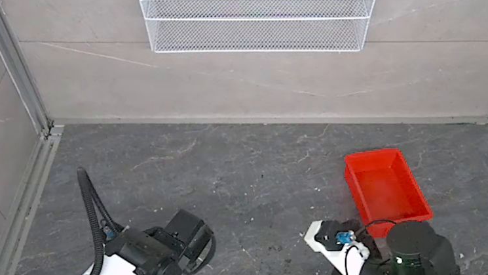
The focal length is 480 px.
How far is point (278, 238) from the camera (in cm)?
101.6
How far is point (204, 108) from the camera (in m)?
1.25
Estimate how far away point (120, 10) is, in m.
1.03
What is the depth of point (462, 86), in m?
1.19
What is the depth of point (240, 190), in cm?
109.5
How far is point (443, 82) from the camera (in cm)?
118.0
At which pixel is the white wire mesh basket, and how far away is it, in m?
(315, 9), 0.912 m
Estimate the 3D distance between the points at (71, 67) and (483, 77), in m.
1.00
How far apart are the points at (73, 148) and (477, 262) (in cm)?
95.5
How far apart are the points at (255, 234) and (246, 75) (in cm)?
39.5
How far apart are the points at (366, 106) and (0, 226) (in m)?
0.93
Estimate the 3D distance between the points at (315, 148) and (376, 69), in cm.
23.7
